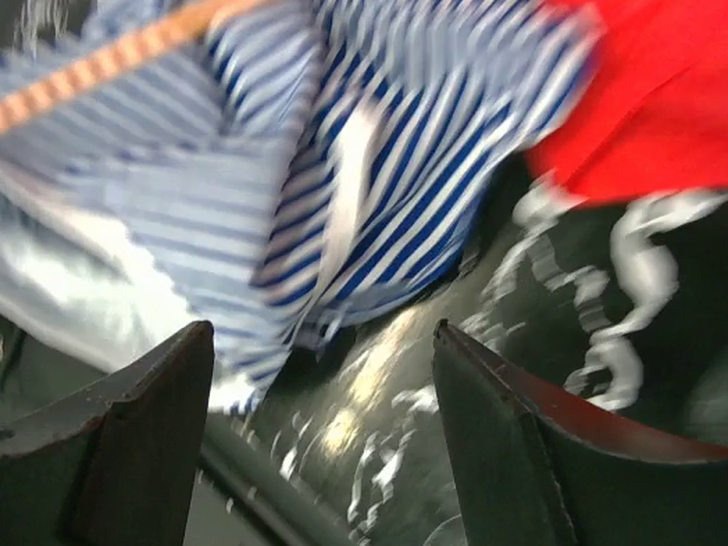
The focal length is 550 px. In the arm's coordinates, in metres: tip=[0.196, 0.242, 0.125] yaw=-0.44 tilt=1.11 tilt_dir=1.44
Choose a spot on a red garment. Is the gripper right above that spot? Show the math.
Red garment: pixel (670, 116)
Spot straight below the gripper: (452, 341)
Offset right in the picture ≈ 0.090 m
Offset up in the picture ≈ 0.081 m
Picture right, in the arm's axes = (cos(yaw), sin(yaw)) = (cos(-0.44), sin(-0.44)) = (0.905, -0.426)
Picture up, in the arm's axes = (-sin(yaw), cos(yaw)) = (0.426, 0.905)
Move = offset right × picture right + offset up × picture up = 0.090 × (0.905, -0.426) + 0.081 × (0.426, 0.905) = (0.116, 0.035) m
Goal = tip + move = (0.196, 0.242) + (0.116, 0.035) = (0.312, 0.277) m
Distance to move = √(0.116² + 0.035²) = 0.121 m
Lined up (within 0.02 m)? 0.121 ≥ 0.02, so no
